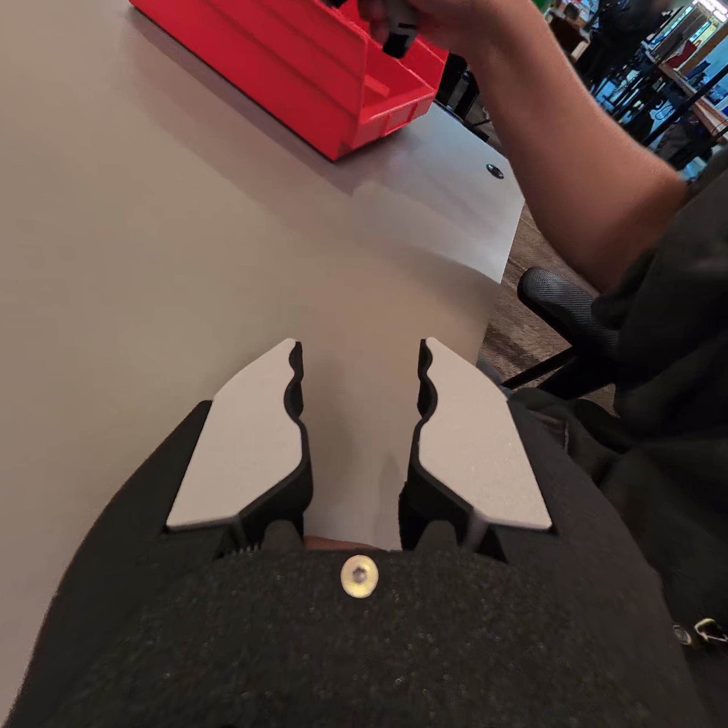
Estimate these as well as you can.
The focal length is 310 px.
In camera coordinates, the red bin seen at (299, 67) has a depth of 10.6 in.
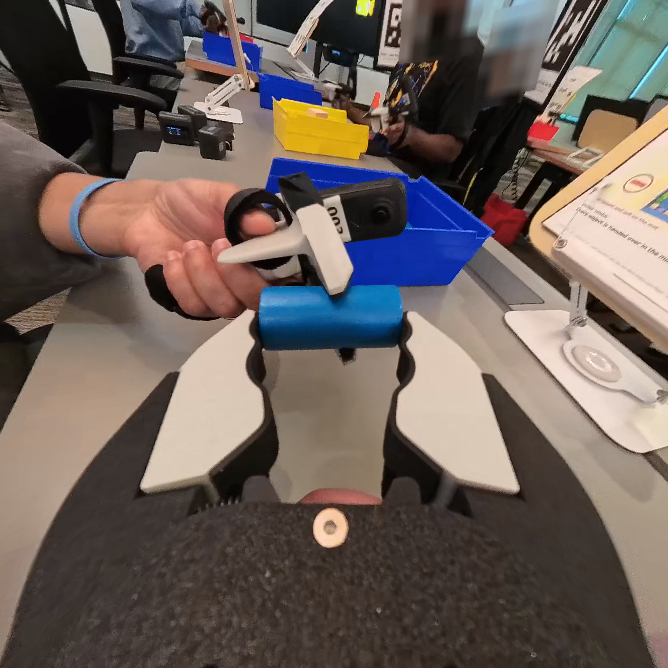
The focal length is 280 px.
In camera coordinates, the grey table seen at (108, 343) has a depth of 10.7 in.
